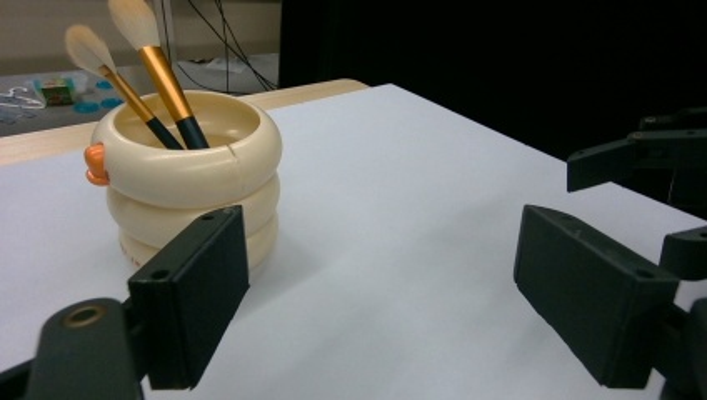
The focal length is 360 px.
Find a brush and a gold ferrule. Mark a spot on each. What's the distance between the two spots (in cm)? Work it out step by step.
Brush: pixel (87, 49), depth ≈ 18.8 cm
Gold ferrule: pixel (150, 54), depth ≈ 21.2 cm
Difference in the image plane ≈ 2.1 cm
Depth difference = 21.2 - 18.8 = 2.4 cm
Total distance = sqrt(difference in the image plane^2 + depth difference^2) = sqrt(2.1^2 + 2.4^2) = 3.2 cm
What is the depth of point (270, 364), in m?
0.202
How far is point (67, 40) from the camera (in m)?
0.187
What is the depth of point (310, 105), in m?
0.498
